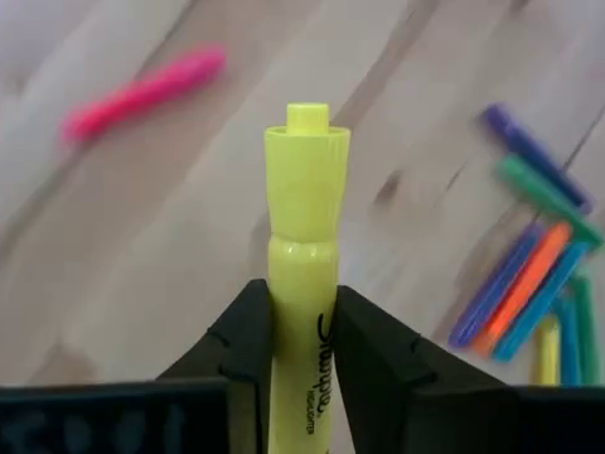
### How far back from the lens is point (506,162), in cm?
It's roughly 24.8 cm from the lens.

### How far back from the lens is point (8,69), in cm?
It's roughly 18.8 cm from the lens.

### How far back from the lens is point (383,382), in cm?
It's roughly 6.8 cm from the lens.

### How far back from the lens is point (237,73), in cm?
It's roughly 21.5 cm from the lens.

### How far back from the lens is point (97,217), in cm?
It's roughly 19.4 cm from the lens.

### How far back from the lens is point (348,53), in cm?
It's roughly 23.0 cm from the lens.

